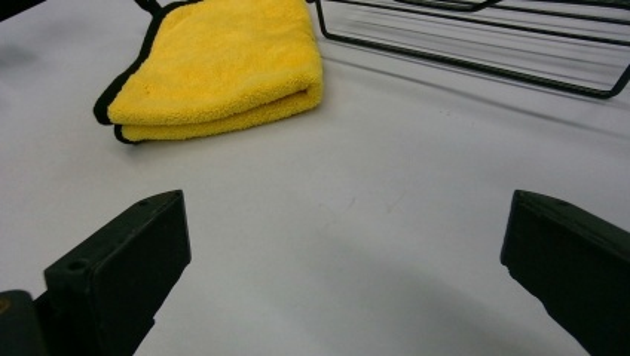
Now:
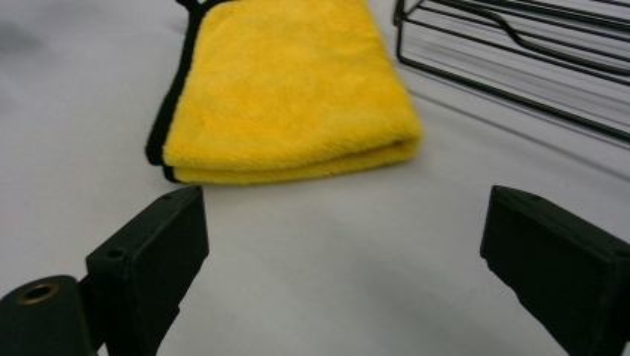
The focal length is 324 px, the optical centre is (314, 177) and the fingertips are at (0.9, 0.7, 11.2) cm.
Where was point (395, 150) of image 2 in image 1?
[302, 98]
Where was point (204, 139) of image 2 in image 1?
[146, 102]
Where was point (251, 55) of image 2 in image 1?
[198, 43]
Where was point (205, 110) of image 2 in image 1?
[151, 83]
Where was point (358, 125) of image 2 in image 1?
[268, 79]
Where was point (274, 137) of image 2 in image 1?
[204, 98]
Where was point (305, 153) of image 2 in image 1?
[224, 105]
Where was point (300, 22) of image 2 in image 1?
[243, 14]
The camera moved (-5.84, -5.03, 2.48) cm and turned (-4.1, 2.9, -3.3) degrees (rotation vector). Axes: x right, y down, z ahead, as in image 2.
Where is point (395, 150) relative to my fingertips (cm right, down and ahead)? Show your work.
Match in image 1: (302, 98)
Lens distortion: small
Corrected for the turn = (302, 98) rotated by (4.1, -2.9, 3.3) degrees = (290, 72)
Disparity in x = 290 - 395 = -105 px
Pixels from centre = 290 - 314 = -24 px
Depth = (focal length × move right - pixels from centre × move ahead) / disparity = (324 × (-5.84) - (-24) × 2.48) / (-105) = (-1892.16 - (-59.52)) / (-105) = -1832.64 / (-105) = 17.5 cm
Right of the camera = (x - centre x) × depth / focal length = (395 - 314) × 17.5 / 324 = 4.4 cm
Down from the camera = (y - centre y) × depth / focal length = (150 - 177) × 17.5 / 324 = -1.5 cm
From the fingertips = (right, down, depth) - fingertips = (4.4, -1.5, 17.5) - (0.9, 0.7, 11.2) = (3.5, -2.2, 6.3) cm
Between the fingers? no
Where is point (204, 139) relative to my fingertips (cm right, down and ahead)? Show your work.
Match in image 1: (146, 102)
Lens distortion: small
Corrected for the turn = (146, 102) rotated by (4.1, -2.9, 3.3) degrees = (126, 64)
Disparity in x = 126 - 204 = -78 px
Pixels from centre = 126 - 314 = -188 px
Depth = (focal length × move right - pixels from centre × move ahead) / disparity = (324 × (-5.84) - (-188) × 2.48) / (-78) = (-1892.16 - (-466.24)) / (-78) = -1425.92 / (-78) = 18.3 cm
Right of the camera = (x - centre x) × depth / focal length = (204 - 314) × 18.3 / 324 = -6.2 cm
Down from the camera = (y - centre y) × depth / focal length = (139 - 177) × 18.3 / 324 = -2.1 cm
From the fingertips = (right, down, depth) - fingertips = (-6.2, -2.1, 18.3) - (0.9, 0.7, 11.2) = (-7.1, -2.8, 7.1) cm
Between the fingers? no
